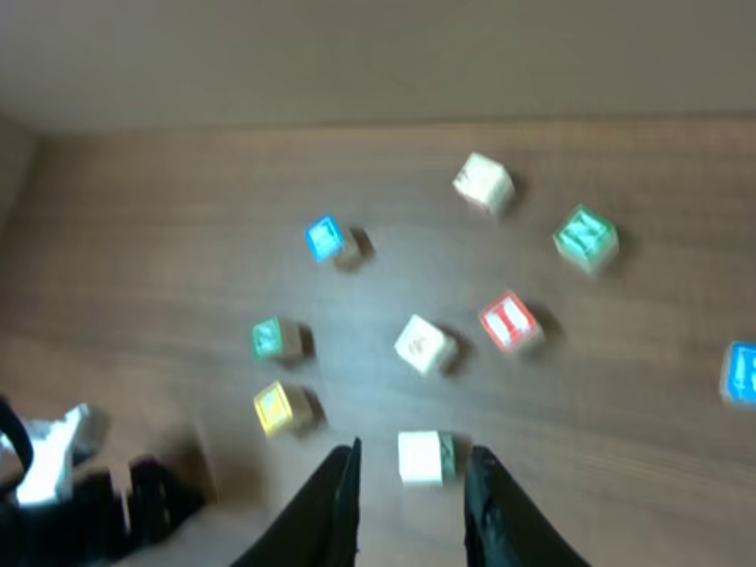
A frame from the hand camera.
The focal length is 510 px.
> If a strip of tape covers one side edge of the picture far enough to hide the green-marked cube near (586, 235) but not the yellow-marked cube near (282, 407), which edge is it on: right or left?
Right.
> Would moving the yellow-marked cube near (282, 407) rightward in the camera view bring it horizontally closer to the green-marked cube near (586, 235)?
Yes.
